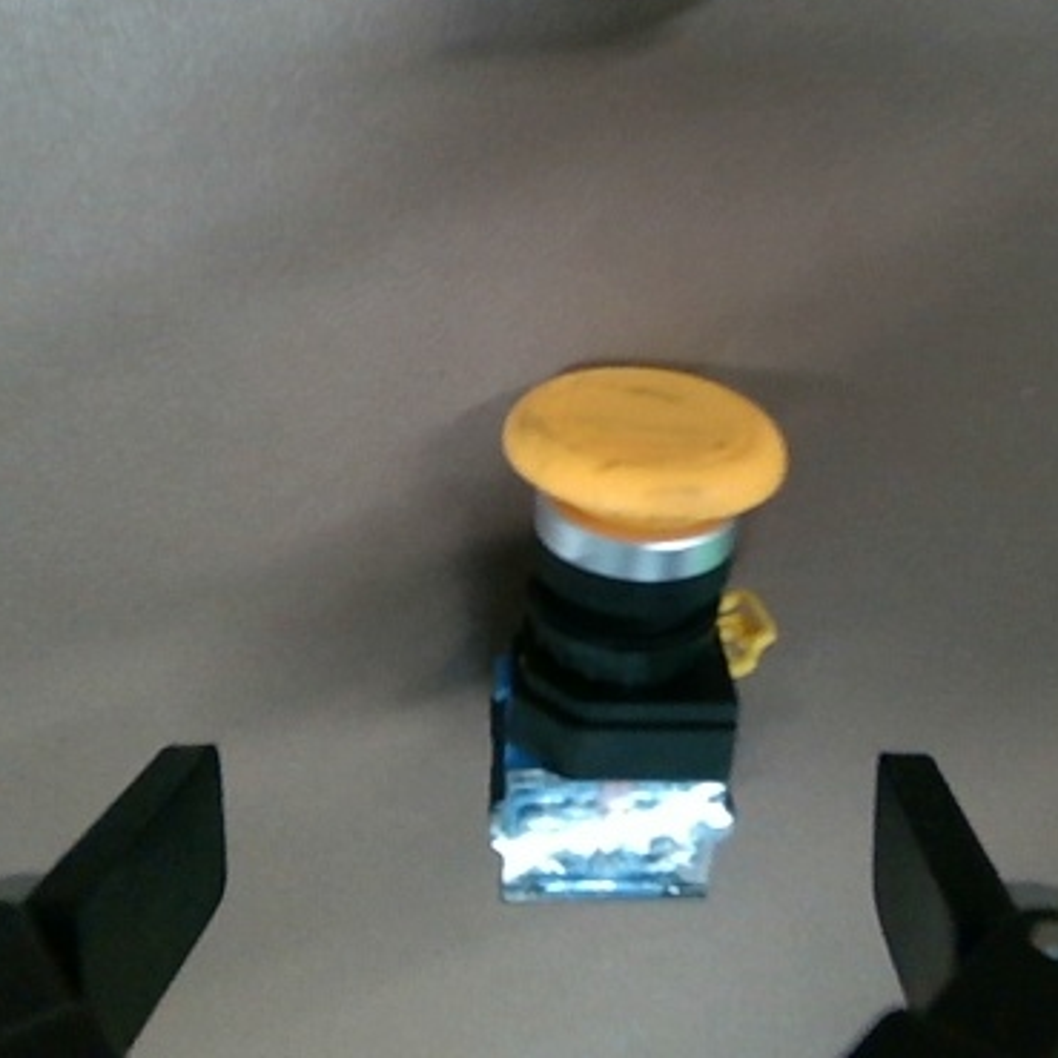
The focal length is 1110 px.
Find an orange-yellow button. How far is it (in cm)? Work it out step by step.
Position in the image: (643, 454)
Edges: (506, 453), (784, 453)
Size in the image = 784 − 506 = 278 px
Physical size ≈ 3.6 cm
Distance from the camera = focal length × physical size / size in the image = 1110 × 3.6 / 278 = 14.4 cm
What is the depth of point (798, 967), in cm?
21.0
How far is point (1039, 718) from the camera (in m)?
0.195
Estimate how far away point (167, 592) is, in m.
0.171
